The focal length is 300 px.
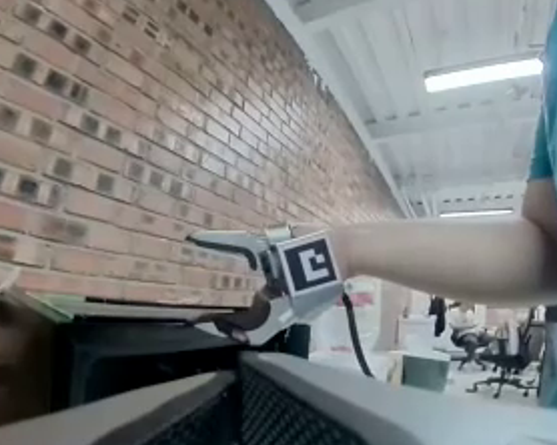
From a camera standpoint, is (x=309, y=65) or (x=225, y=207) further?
(x=309, y=65)

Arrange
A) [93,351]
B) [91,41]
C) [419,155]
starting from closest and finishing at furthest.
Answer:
1. [93,351]
2. [91,41]
3. [419,155]

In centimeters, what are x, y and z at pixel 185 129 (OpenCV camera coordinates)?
(-26.9, -27.5, 83.3)

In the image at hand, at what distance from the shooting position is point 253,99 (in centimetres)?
117.0

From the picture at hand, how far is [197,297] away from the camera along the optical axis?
33.71 inches

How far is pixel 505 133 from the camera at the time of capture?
3.150 m

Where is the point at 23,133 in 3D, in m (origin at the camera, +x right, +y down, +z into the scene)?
(-0.481, -0.170, 0.439)

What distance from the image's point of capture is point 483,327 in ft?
13.477

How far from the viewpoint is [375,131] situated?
10.821 feet

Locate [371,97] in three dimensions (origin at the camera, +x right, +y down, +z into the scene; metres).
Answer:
(0.951, -1.234, 2.878)

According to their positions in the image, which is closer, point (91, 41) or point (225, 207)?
point (91, 41)

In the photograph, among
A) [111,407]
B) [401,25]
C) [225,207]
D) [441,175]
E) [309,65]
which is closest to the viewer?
[111,407]

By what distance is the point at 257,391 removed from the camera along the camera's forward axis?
0.099m

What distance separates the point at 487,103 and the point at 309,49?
2143mm

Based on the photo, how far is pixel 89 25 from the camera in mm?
547

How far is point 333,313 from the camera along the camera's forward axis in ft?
3.720

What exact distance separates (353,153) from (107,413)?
2596mm

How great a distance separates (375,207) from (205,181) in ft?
8.375

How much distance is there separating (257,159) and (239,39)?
1.669ft

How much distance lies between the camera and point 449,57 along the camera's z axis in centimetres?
221.6

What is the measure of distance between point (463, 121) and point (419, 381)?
8.044ft

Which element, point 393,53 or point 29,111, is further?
point 393,53

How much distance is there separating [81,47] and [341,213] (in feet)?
5.939
